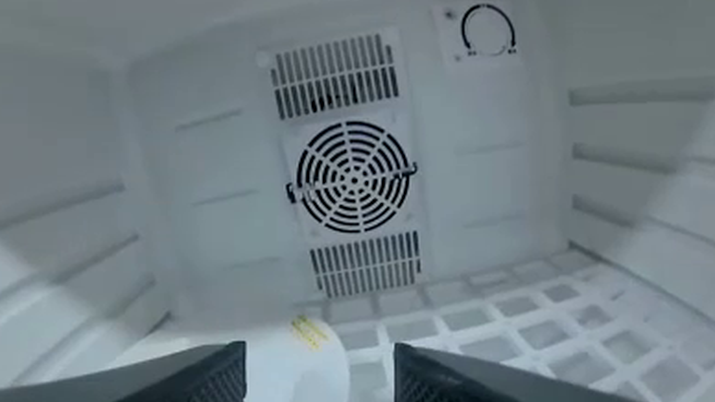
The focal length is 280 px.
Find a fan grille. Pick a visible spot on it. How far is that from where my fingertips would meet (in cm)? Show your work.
Where the fingertips would meet: at (303, 339), depth ≈ 10.7 cm
Fan grille: at (352, 170), depth ≈ 19.4 cm
Forward = object depth - fingertip depth = 19.4 - 10.7 = 8.7 cm
Right of the fingertips ≈ 3.0 cm
Down from the fingertips ≈ -8.0 cm
Distance = √(forward² + right² + down²) = √(8.7² + 3.0² + (-8.0)²) = 12.2 cm
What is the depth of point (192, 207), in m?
0.213
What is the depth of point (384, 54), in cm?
17.9
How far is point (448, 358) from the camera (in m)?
0.076
